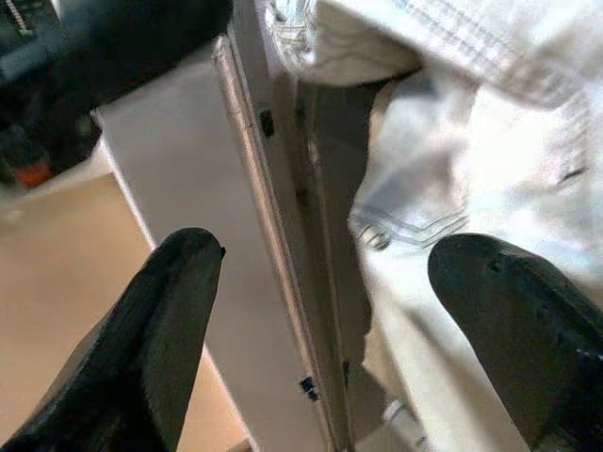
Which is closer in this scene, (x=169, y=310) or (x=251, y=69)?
(x=169, y=310)

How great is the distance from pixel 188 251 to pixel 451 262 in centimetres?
6.4

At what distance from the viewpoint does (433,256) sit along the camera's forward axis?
10.5 centimetres

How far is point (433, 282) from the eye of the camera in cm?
10.8

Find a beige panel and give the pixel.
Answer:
(57, 312)

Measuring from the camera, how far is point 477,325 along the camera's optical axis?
8.9cm

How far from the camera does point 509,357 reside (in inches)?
3.06

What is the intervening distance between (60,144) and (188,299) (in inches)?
2.82

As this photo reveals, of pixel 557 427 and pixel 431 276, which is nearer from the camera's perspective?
pixel 557 427

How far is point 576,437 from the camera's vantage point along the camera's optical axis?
0.204 feet

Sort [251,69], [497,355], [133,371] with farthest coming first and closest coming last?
[251,69] → [497,355] → [133,371]

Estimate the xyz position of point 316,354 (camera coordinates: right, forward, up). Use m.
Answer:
(0.020, 0.535, -0.187)

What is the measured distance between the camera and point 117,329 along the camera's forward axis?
0.062m

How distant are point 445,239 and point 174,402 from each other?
7.3cm

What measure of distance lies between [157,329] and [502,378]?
0.071 meters

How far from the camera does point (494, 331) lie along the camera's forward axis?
0.082 meters

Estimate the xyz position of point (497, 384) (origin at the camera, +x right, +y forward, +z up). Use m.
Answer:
(0.043, 0.083, -0.036)

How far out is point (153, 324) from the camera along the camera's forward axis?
0.063m
